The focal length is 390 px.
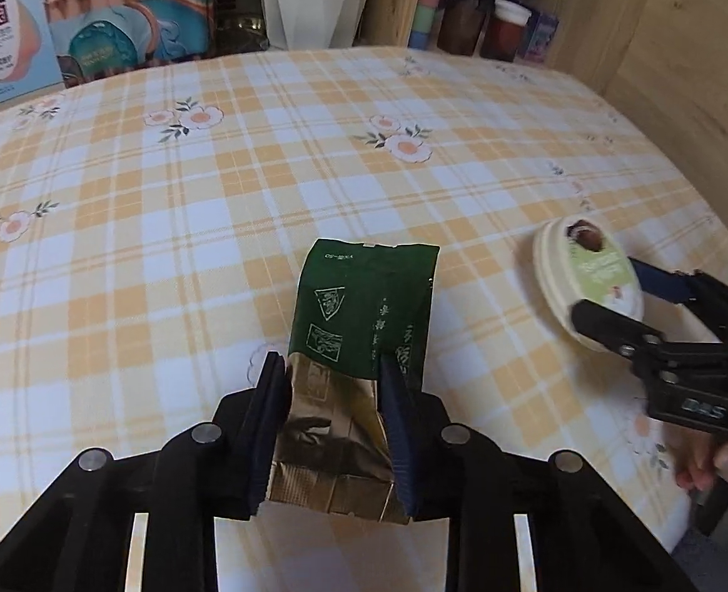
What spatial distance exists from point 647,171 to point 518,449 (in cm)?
45.5

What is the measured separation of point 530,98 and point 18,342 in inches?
22.51

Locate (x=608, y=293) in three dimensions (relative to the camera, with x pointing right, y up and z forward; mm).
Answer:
(140, -2, 188)

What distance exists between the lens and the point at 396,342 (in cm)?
12.2

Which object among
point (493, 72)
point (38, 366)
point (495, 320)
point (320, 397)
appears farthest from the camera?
point (493, 72)

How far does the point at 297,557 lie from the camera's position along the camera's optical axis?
13.0 cm

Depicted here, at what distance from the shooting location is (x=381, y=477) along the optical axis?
4.02 inches

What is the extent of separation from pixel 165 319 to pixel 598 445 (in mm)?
248

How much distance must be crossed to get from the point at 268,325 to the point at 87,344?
0.318ft

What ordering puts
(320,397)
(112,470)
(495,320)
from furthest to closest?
1. (495,320)
2. (320,397)
3. (112,470)

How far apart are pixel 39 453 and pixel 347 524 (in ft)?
0.478

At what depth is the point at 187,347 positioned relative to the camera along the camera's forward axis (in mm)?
171

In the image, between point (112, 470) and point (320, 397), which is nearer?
point (112, 470)

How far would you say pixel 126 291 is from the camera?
179 millimetres

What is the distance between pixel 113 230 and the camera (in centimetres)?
19.7

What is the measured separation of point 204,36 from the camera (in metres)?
0.333

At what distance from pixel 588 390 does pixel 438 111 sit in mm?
285

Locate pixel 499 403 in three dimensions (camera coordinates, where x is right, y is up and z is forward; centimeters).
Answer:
(7.1, -5.7, 18.6)

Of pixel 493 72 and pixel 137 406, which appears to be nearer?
pixel 137 406

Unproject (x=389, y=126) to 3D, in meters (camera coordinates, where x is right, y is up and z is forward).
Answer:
(0.024, 0.145, 0.309)

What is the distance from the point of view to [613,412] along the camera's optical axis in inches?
7.63

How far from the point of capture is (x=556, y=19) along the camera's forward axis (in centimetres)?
54.5
